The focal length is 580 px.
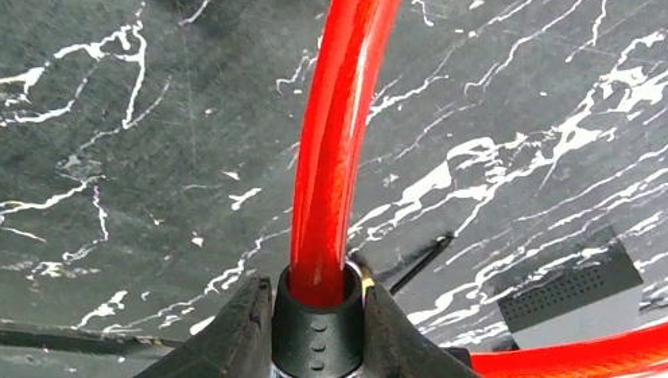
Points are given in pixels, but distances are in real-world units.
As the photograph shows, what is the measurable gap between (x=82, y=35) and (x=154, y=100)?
3.1 centimetres

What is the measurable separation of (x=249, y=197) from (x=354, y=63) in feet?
0.46

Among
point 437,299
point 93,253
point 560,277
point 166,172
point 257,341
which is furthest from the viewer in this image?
point 560,277

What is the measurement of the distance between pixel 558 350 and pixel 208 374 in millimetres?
105

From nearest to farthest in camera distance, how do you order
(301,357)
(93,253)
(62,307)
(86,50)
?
(301,357), (86,50), (93,253), (62,307)

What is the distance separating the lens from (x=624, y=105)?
253 millimetres

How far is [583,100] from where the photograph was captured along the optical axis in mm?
241

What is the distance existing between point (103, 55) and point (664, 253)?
437mm

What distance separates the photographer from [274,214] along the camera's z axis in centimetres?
25.1

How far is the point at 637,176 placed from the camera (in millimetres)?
317

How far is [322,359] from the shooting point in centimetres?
13.3

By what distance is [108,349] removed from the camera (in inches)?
13.22

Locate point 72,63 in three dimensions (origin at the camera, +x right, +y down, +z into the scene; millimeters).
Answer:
(-72, -34, 160)

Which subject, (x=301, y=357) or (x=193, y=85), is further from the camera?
(x=193, y=85)

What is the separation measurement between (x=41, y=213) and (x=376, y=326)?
0.15 metres

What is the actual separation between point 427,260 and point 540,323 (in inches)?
5.95

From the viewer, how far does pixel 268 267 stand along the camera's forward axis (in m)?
0.29

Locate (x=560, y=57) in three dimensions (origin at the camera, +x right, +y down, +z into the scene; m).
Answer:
(0.082, -0.047, 0.214)

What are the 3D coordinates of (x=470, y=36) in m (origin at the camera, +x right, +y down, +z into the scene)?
(0.044, -0.049, 0.192)

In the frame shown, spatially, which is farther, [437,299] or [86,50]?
[437,299]

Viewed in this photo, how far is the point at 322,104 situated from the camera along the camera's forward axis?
10.7 centimetres

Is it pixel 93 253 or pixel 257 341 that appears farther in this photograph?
pixel 93 253

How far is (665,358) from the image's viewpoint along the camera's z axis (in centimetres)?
14.8
